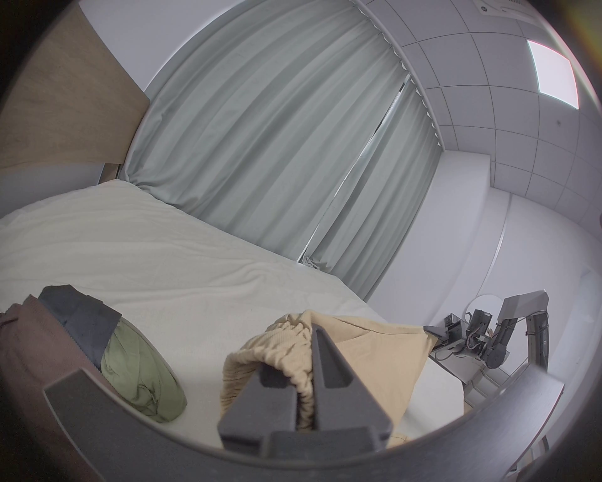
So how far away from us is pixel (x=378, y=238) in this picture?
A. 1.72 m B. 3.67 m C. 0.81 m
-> A
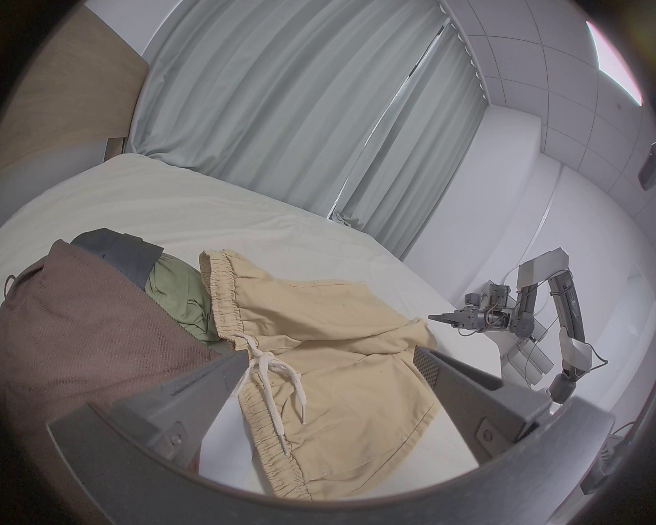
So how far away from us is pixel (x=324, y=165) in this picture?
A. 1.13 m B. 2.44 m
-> A
